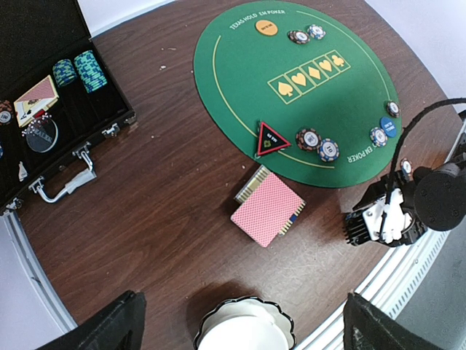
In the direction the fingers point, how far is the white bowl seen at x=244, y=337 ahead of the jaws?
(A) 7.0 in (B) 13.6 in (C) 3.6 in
(C)
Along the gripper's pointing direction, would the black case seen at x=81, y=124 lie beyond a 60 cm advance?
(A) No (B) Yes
(A)
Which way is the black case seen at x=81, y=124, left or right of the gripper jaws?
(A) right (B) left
(B)
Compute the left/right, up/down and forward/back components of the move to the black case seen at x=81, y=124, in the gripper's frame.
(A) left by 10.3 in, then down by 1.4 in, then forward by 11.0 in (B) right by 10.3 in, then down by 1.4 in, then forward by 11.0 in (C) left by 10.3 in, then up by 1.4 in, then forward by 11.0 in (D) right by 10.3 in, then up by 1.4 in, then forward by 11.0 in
(C)
